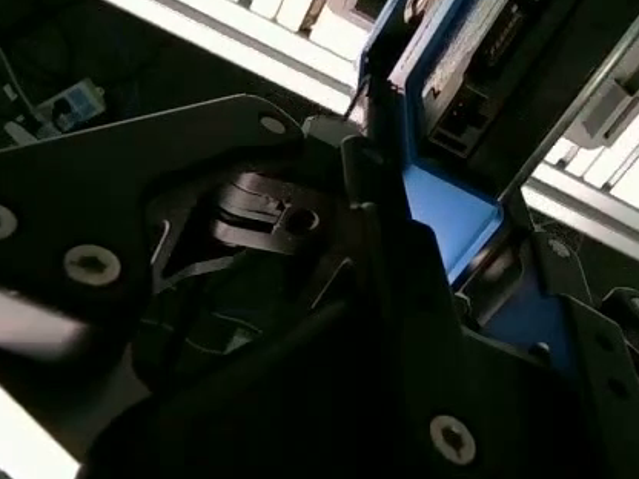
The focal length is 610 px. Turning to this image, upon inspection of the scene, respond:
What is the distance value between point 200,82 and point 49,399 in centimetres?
128.2

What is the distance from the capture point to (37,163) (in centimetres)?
8.1

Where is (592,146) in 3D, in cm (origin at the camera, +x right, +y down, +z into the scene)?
(18.2, -6.2, 38.7)

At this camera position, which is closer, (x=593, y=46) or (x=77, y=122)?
(x=593, y=46)

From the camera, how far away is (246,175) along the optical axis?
104mm

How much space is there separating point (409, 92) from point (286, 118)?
5.0 cm

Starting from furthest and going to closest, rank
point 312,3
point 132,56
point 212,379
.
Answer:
point 132,56 → point 312,3 → point 212,379

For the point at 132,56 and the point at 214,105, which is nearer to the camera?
the point at 214,105

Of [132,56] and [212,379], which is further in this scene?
[132,56]

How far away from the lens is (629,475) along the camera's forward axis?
7.3cm

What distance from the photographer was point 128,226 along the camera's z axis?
0.078m

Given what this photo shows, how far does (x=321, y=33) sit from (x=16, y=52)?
3.722ft

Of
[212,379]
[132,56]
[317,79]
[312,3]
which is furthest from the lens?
[132,56]

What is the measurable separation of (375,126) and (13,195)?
8.3 centimetres

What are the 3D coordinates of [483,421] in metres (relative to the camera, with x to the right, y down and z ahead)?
(0.019, 0.021, 0.071)

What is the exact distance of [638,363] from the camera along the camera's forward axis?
0.359 ft

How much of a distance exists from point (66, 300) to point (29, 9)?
1368 millimetres

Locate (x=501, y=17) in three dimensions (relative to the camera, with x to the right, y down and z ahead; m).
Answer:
(0.036, -0.044, 0.115)

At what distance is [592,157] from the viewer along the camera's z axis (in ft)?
1.327

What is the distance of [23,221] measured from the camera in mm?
72

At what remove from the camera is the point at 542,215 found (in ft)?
1.442

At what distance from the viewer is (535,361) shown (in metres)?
0.092
